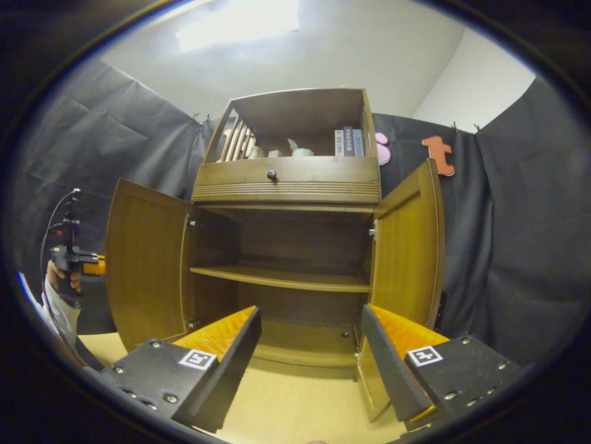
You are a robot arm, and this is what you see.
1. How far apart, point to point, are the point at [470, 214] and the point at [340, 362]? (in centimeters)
87.0 cm
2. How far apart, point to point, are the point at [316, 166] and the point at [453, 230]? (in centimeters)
70.1 cm
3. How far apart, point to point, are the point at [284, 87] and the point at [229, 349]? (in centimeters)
262.4 cm
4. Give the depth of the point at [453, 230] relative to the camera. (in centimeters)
67.2 cm
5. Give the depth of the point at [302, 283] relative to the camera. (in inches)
18.3 in
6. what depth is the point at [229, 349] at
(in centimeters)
8.3 cm
